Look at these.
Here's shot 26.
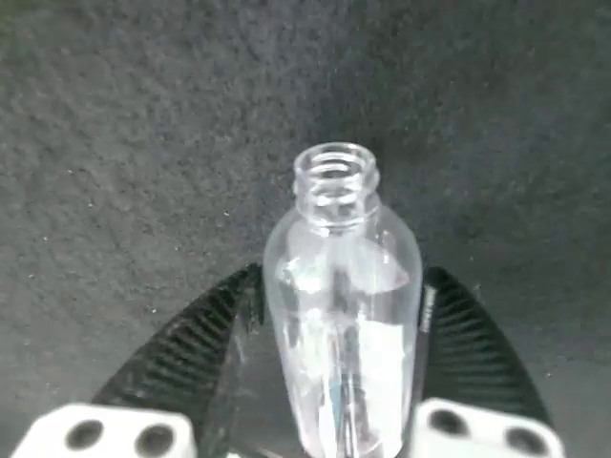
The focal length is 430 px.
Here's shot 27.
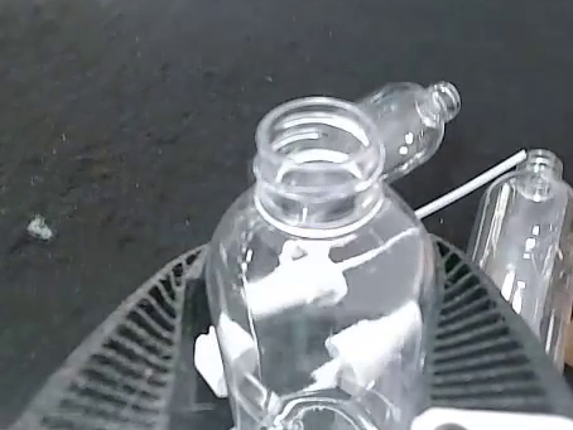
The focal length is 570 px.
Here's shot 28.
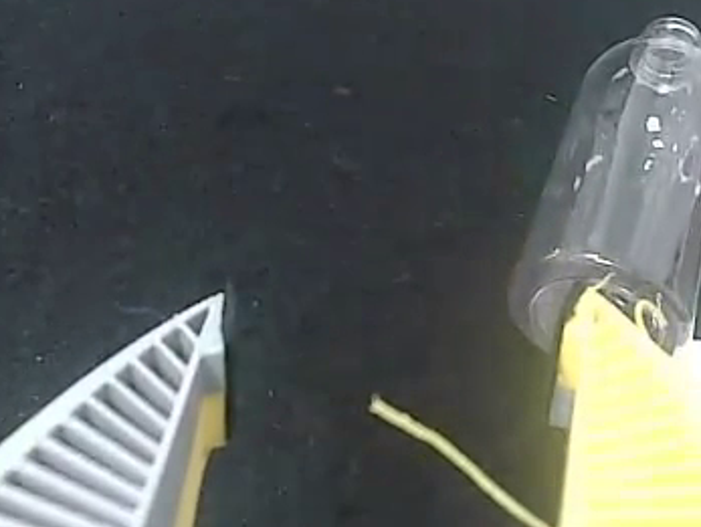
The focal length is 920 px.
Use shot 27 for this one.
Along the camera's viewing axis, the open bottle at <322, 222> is 102 mm out.
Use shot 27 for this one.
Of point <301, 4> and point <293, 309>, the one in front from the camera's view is point <293, 309>.
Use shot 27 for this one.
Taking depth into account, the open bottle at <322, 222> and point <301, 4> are 307 mm apart.
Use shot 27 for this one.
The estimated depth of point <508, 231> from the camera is 239 mm.
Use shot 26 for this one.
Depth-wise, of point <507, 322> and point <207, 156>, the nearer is point <207, 156>.
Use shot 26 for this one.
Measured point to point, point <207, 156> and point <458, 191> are 70 mm apart.
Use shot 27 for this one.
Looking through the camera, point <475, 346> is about 96 mm away.
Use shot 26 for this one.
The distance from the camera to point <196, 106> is 114 mm.
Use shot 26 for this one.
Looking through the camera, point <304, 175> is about 110 mm away.
